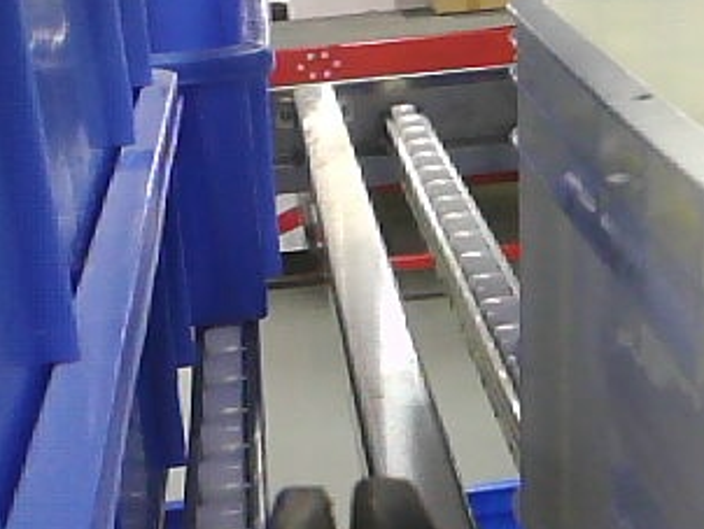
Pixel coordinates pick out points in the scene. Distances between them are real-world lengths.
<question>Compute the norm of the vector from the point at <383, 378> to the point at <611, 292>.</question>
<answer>around 264 millimetres</answer>
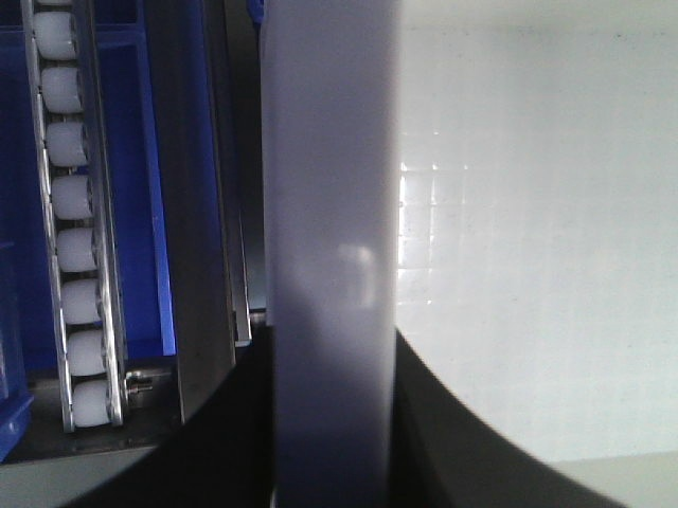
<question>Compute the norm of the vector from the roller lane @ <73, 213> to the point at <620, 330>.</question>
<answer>around 348 millimetres</answer>
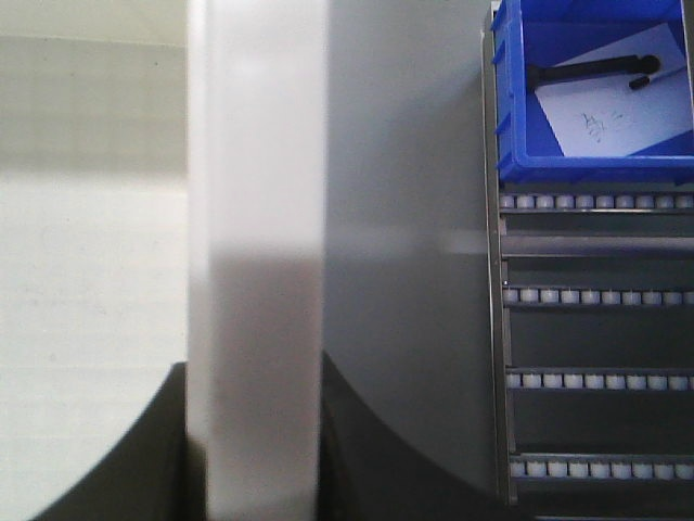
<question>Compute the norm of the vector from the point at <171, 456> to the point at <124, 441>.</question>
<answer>around 12 millimetres</answer>
